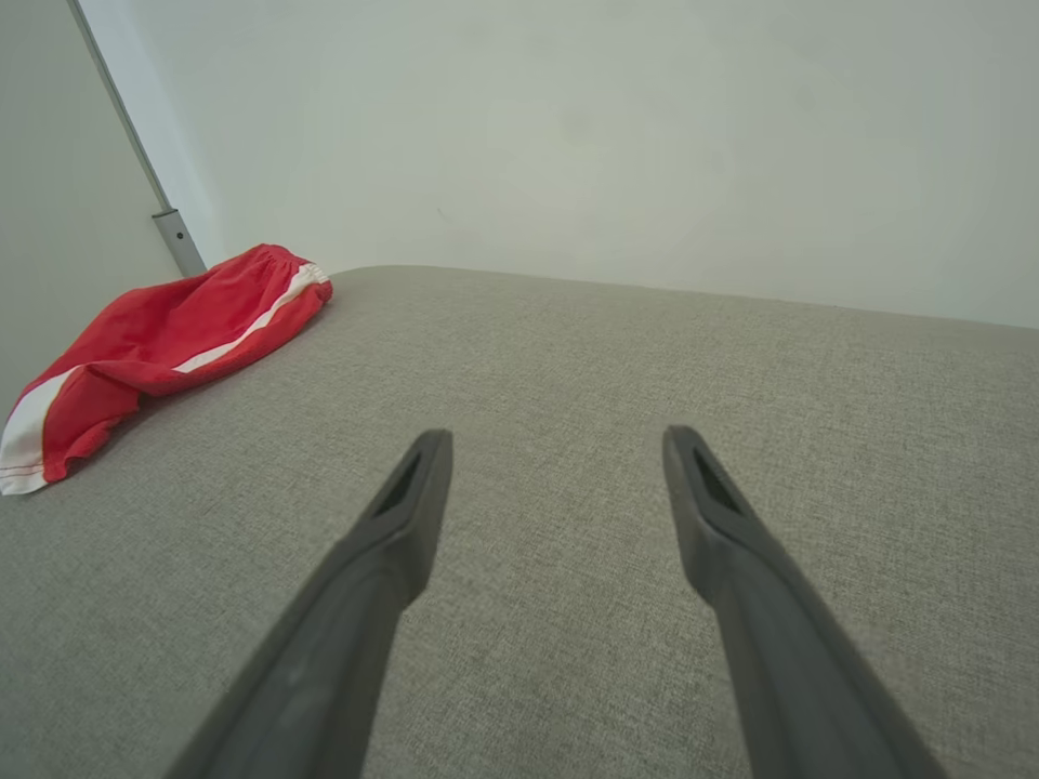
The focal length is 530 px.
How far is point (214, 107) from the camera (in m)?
0.819
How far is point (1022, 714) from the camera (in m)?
0.141
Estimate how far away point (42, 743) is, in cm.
18.3
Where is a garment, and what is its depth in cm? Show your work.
Position in the image: (158, 347)
Edges: (0, 443), (303, 258)
Span in pixels = sqrt((303 - 0)^2 + (443 - 258)^2) = 355 px
True span: about 24.3 cm
Distance = focal length * true span / span in pixels = 530 * 24.3 / 355 = 36.3 cm
